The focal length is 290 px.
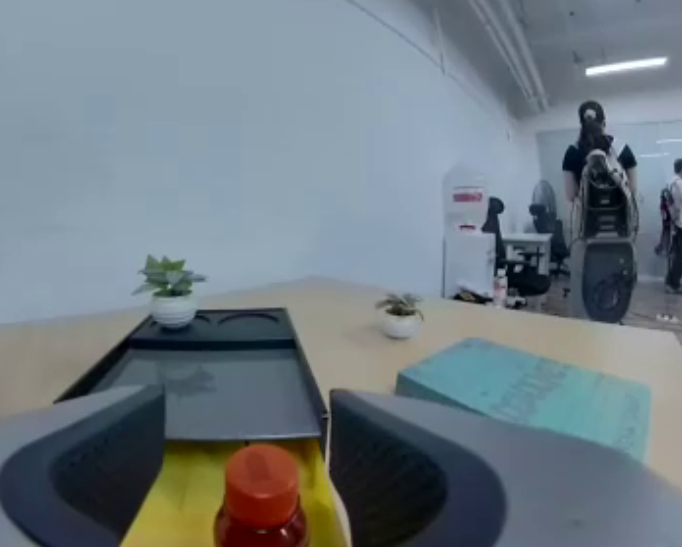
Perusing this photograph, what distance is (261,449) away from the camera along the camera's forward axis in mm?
130

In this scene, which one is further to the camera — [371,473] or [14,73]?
[14,73]

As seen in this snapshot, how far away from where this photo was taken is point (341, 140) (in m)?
1.26

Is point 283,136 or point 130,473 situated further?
point 283,136

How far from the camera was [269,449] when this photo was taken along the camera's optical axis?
131 millimetres

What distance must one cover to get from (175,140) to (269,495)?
874mm

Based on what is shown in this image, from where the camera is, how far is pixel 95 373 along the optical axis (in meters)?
0.20

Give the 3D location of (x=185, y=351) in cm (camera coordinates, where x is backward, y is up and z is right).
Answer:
(-29.9, -9.4, -17.0)

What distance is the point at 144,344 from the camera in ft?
0.94

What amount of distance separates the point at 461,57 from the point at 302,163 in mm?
2777

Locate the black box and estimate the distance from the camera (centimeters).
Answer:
[208, 383], 24.9 centimeters

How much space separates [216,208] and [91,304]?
460 mm

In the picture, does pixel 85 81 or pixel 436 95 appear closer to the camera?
pixel 85 81

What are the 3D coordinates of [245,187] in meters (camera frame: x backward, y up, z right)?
(-0.900, 0.282, -0.299)

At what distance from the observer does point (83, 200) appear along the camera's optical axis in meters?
0.52

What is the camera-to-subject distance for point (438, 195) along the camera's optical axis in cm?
208.5

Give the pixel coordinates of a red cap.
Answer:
(261, 483)

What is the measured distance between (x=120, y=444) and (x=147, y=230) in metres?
0.78

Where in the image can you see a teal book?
(528, 391)

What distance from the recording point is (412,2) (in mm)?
1919
